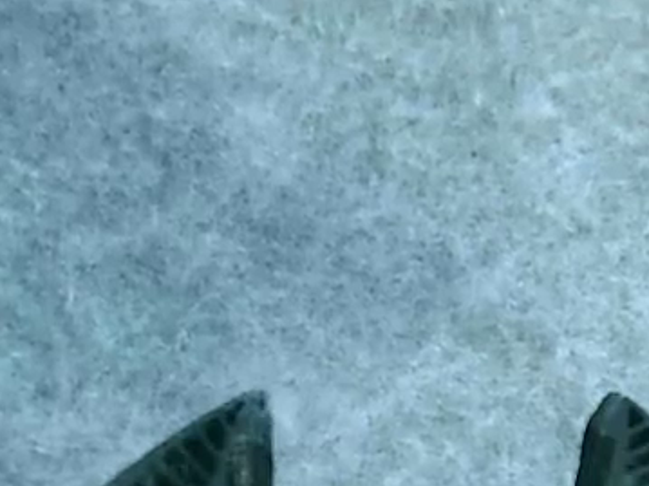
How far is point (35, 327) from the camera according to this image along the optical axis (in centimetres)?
14.7

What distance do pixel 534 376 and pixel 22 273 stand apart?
9.5cm

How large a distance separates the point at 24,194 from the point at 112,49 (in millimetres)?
31

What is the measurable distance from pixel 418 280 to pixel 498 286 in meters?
0.01

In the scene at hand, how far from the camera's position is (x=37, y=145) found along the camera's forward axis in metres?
0.15

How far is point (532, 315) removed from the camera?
152 mm

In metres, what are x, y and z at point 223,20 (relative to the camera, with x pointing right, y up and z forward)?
(-0.019, 0.041, 0.153)

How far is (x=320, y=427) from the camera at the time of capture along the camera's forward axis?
0.487 ft

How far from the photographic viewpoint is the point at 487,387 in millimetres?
150

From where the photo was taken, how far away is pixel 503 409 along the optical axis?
0.15 meters

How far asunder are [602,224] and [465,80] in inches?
1.49

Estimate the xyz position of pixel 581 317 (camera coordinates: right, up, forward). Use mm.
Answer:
(48, -14, 152)

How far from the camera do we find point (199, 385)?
0.484 feet

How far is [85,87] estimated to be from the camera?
5.91 inches

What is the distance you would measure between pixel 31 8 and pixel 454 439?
0.11 meters

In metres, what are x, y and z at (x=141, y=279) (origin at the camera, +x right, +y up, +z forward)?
(-0.033, -0.007, 0.148)

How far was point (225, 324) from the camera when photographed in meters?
0.15

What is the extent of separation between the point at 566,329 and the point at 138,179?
0.08 m
